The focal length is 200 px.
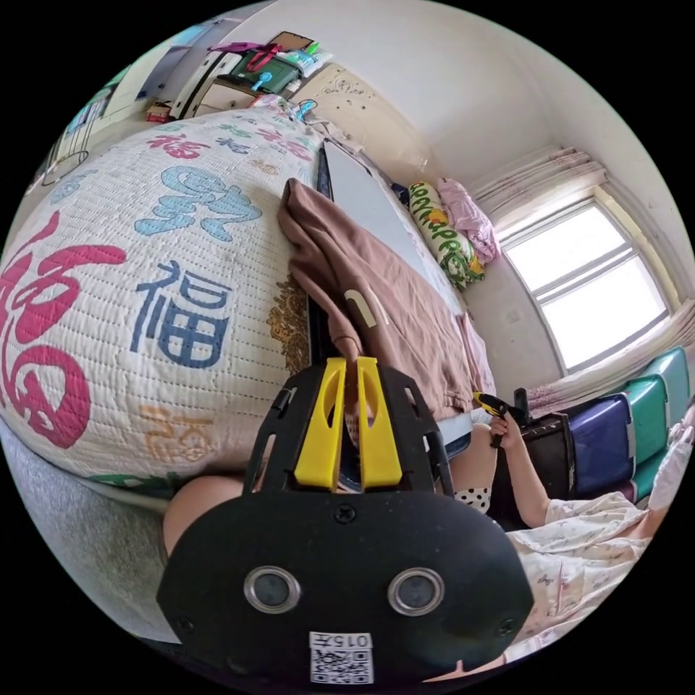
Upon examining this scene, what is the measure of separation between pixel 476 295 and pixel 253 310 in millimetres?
2370

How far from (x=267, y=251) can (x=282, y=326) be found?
130 millimetres

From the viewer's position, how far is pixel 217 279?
0.631 feet

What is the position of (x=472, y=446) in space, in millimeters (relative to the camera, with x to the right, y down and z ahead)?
(453, 335, 619)

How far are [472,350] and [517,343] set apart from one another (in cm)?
111.7

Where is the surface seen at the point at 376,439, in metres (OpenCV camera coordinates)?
(0.011, 0.032, 0.073)

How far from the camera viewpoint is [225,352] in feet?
0.556

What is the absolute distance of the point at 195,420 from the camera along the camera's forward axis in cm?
14.1

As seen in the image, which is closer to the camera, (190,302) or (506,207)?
(190,302)

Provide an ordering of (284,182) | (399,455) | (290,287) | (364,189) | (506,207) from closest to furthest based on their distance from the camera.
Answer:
1. (399,455)
2. (290,287)
3. (284,182)
4. (364,189)
5. (506,207)

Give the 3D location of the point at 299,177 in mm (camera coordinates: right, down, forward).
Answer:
(-135, -485, 421)

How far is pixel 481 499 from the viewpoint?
479 millimetres

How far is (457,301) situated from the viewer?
5.229 ft

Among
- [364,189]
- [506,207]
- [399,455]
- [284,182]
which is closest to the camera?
[399,455]

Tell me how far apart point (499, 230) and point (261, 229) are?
105.77 inches

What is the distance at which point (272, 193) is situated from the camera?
321 millimetres

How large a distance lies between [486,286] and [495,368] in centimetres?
89.9

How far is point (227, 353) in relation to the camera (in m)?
0.171

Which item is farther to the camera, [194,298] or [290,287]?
[290,287]

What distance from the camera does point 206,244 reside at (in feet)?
0.644

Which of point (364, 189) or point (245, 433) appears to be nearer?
point (245, 433)

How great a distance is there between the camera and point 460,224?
1.461 m

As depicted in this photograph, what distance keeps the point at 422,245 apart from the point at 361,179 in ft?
2.381
